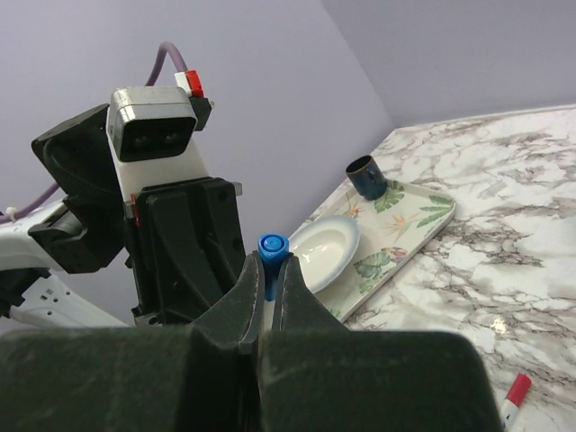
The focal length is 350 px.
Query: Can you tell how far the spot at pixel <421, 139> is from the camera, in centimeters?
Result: About 84.1 centimeters.
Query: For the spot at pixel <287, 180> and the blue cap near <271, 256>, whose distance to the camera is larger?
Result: That would be the spot at pixel <287, 180>.
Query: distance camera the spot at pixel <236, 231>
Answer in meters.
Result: Depth: 0.228 meters.
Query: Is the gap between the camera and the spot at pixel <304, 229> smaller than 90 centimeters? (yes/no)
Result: Yes
